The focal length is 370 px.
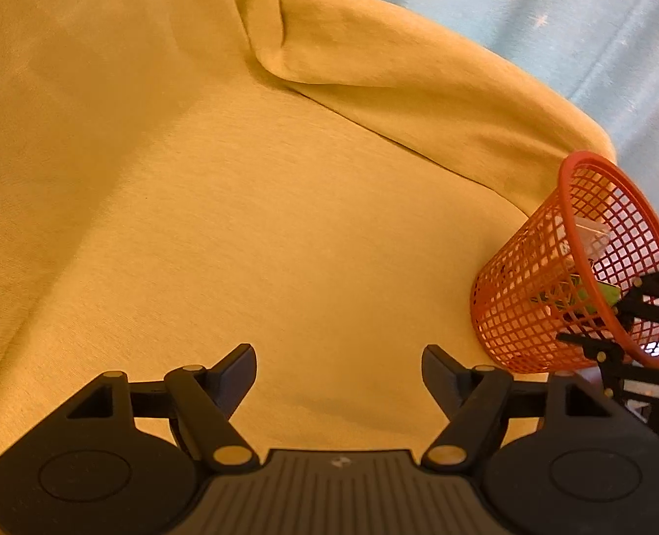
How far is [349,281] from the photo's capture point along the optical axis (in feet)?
1.26

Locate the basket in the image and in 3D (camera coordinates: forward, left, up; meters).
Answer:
[525,304], at (0.289, -0.171, -0.032)

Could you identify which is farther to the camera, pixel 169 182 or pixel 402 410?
pixel 169 182

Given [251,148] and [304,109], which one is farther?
[304,109]

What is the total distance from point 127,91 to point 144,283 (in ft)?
0.64

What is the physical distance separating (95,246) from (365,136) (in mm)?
372

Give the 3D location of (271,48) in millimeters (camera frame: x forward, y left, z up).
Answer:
(451, 83, 308)

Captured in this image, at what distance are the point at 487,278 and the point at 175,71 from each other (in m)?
0.41

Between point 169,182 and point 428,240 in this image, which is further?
point 428,240

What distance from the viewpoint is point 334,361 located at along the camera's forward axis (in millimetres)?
343

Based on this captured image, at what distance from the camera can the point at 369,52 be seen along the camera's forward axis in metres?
0.41

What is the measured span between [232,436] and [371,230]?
14.38 inches

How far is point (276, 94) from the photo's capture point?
49.8 cm

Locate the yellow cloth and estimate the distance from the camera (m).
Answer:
(202,172), 0.402 m

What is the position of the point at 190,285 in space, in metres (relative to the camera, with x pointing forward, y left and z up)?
(0.344, 0.136, -0.018)

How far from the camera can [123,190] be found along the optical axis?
36.5 centimetres

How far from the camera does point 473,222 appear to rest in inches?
18.08

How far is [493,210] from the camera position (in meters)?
0.48

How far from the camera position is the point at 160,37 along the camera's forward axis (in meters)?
0.29
